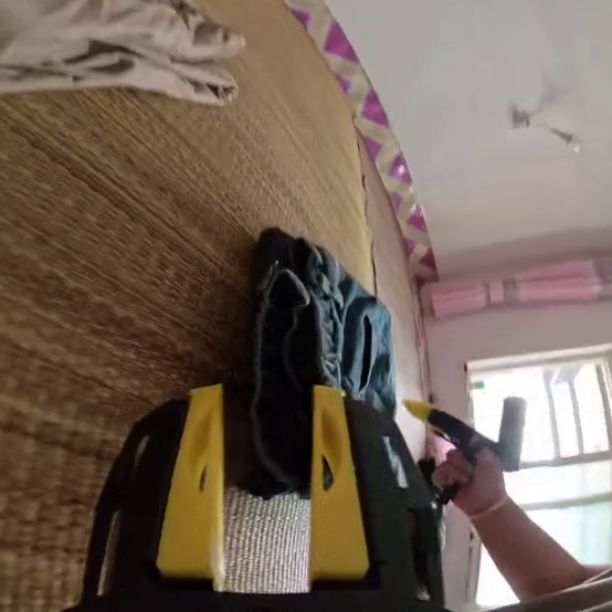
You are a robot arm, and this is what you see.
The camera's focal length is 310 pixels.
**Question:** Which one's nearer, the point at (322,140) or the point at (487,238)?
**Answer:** The point at (322,140).

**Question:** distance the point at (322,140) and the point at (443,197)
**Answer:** 1.92 m.

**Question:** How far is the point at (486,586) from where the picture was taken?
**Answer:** 1.73 m.

